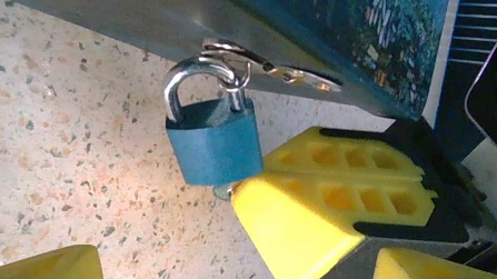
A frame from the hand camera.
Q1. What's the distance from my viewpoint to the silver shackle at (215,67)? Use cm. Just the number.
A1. 10.7

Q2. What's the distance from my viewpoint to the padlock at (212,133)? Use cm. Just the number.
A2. 11.4

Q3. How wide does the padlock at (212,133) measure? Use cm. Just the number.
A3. 2.4

